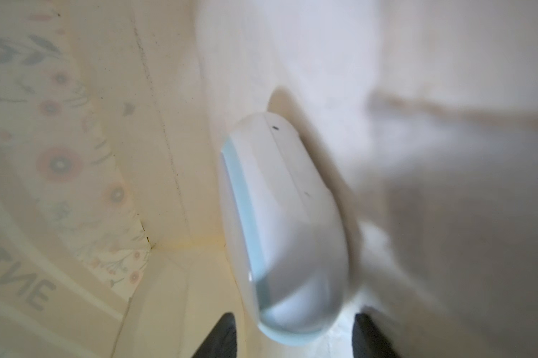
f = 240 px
| planar gripper move to the alarm clock at 285,224 (inches; count left and up as positive) | [0.2, 1.7] |
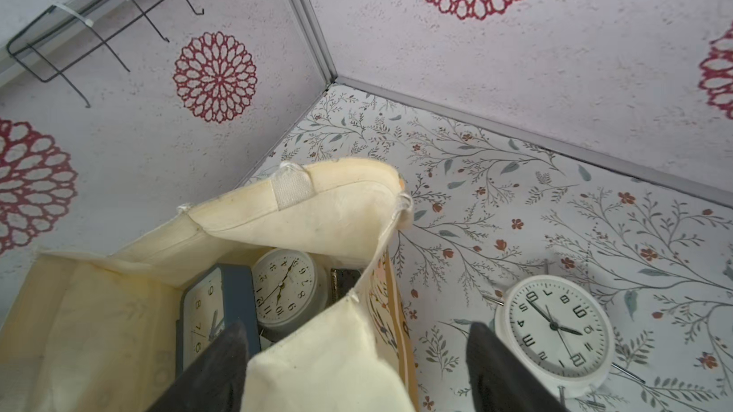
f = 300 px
| planar gripper move to the canvas bag at 331,372 (inches; positive means left and up) | [0.7, -4.3] |
